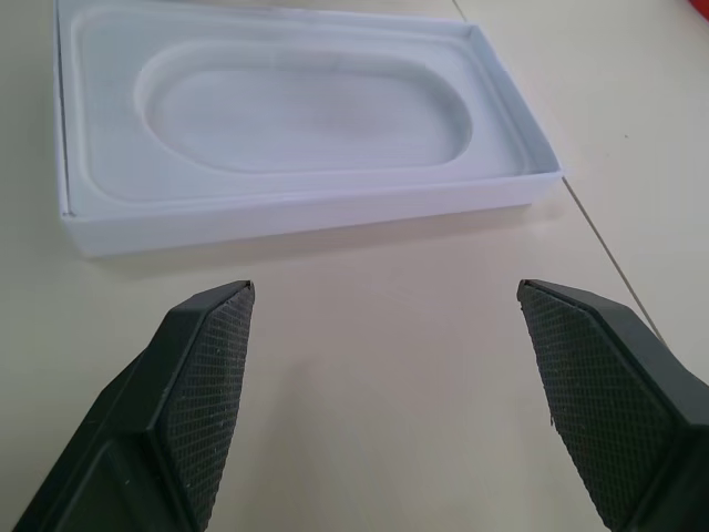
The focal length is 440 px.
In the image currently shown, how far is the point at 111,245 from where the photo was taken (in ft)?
0.454

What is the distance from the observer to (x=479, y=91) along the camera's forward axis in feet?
0.743

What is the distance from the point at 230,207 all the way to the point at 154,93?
0.228 ft

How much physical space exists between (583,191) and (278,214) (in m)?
0.165

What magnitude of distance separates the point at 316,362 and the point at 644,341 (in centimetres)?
8.5

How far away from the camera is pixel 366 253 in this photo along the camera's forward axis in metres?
0.168

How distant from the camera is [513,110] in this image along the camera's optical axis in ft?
0.725

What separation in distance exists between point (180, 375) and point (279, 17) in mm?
193

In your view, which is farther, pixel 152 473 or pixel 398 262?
pixel 398 262

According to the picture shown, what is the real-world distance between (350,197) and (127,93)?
92mm

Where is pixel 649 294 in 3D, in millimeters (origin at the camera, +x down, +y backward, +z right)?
(13, -202, 141)

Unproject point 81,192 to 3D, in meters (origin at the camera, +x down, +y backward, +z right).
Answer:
(-0.023, -0.134, -0.083)

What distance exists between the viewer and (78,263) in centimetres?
13.5

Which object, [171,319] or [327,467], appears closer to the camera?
[171,319]

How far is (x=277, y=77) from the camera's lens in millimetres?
201

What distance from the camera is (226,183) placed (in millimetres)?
153

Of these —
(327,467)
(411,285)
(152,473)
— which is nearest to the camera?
(152,473)

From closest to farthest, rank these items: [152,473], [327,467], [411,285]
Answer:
[152,473] → [327,467] → [411,285]

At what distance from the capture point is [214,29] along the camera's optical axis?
19.0 cm

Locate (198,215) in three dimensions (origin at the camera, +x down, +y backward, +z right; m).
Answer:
(-0.016, -0.141, -0.048)

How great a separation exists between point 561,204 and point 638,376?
0.175 metres

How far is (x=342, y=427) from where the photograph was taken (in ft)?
0.381

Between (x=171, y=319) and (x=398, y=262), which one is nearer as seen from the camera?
(x=171, y=319)
